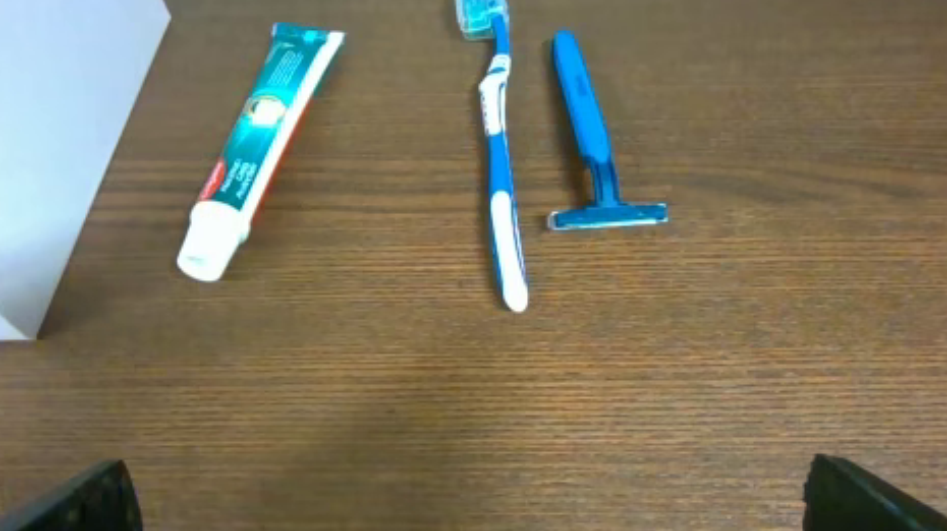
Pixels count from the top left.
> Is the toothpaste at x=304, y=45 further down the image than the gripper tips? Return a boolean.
False
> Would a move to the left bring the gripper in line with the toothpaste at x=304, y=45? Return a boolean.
True
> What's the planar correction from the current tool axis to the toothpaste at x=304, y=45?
72 millimeters left, 32 millimeters up
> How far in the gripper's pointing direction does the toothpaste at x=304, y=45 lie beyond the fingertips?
251 millimeters
